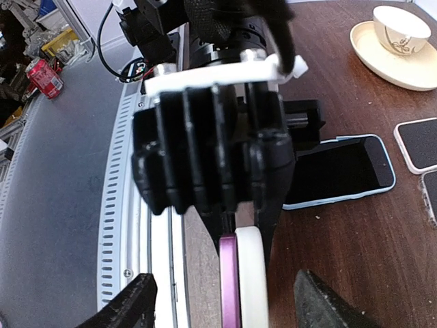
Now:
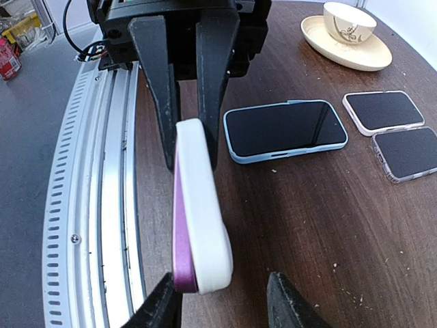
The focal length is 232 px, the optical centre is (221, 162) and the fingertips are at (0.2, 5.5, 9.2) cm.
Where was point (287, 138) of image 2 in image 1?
[334, 184]
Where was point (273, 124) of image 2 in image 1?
[320, 166]
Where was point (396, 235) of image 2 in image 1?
[428, 284]
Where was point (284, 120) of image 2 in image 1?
[332, 162]
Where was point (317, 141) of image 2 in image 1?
[363, 187]
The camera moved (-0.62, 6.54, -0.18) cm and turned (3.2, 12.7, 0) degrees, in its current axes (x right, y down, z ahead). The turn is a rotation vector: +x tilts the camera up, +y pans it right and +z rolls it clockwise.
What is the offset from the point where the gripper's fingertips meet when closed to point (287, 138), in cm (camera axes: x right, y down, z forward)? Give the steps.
In image 1: (334, 184)
Lens distortion: noticeable, but triangulation still works here
With the camera's turn undone = (334, 184) rotated by (-3.2, -12.7, 0) degrees = (276, 195)
Parallax in y = 195 − 138 = 57 px
Pixels from centre = 195 − 162 = 33 px
Depth = (focal length × move down − pixels from centre × move ahead) / parallax = (232 × 6.54 − 33 × (-0.18)) / 57 = (1517.28 − (-5.94)) / 57 = 1523.22 / 57 = 26.7 cm
Right of the camera ≈ 7.8 cm
Down from the camera ≈ -2.9 cm
Offset = (right, down, depth) − fingertips = (7.8, -2.9, 26.7) − (0.2, 5.5, 9.2) = (7.6, -8.4, 17.5) cm
Between the fingers? no
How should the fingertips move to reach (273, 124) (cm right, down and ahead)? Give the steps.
In image 1: (320, 166)
Lens distortion: small
With the camera's turn undone = (320, 166) rotated by (-3.2, -12.7, 0) degrees = (264, 178)
Parallax in y = 178 − 124 = 54 px
Pixels from centre = 178 − 162 = 16 px
Depth = (focal length × move down − pixels from centre × move ahead) / parallax = (232 × 6.54 − 16 × (-0.18)) / 54 = (1517.28 − (-2.88)) / 54 = 1520.16 / 54 = 28.2 cm
Right of the camera ≈ 6.4 cm
Down from the camera ≈ -4.8 cm
Offset = (right, down, depth) − fingertips = (6.4, -4.8, 28.2) − (0.2, 5.5, 9.2) = (6.2, -10.3, 19.0) cm
Between the fingers? no
